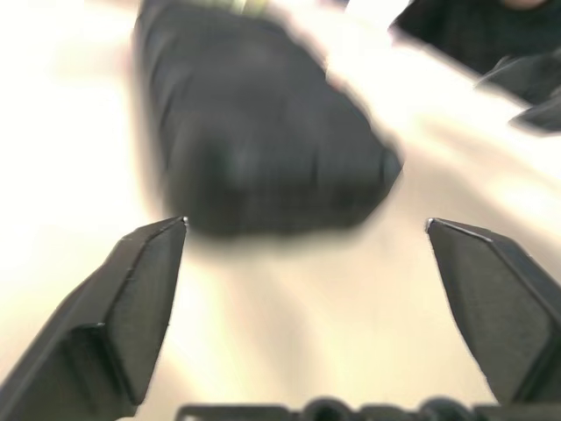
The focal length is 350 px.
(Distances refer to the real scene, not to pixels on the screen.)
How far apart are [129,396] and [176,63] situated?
7.00 inches

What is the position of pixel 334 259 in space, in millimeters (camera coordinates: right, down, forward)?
(27, 23, 175)

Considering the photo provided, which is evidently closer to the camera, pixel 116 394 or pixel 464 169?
pixel 116 394

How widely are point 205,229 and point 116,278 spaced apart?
94mm

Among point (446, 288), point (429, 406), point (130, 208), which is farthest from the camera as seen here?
point (130, 208)

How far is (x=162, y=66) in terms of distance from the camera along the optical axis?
0.197 meters

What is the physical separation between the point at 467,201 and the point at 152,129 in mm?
228

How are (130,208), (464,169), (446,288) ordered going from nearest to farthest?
(446,288)
(130,208)
(464,169)

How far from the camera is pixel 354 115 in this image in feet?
0.684

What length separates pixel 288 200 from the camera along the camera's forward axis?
0.164 meters

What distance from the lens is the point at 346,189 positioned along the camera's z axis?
6.74 inches

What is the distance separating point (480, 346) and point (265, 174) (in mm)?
102

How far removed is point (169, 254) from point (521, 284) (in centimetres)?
7.9

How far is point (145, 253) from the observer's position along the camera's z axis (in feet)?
0.242

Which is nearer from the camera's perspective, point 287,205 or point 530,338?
point 530,338

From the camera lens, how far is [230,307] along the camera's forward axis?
5.44 inches

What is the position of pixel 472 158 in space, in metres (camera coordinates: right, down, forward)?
(0.183, -0.051, 0.325)

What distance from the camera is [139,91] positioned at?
0.693 feet

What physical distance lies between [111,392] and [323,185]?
122 mm

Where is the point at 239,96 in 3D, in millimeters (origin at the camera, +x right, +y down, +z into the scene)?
(-21, -61, 181)

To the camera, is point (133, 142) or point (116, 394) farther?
point (133, 142)

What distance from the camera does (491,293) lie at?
0.075 metres

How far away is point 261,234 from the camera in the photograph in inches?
6.88
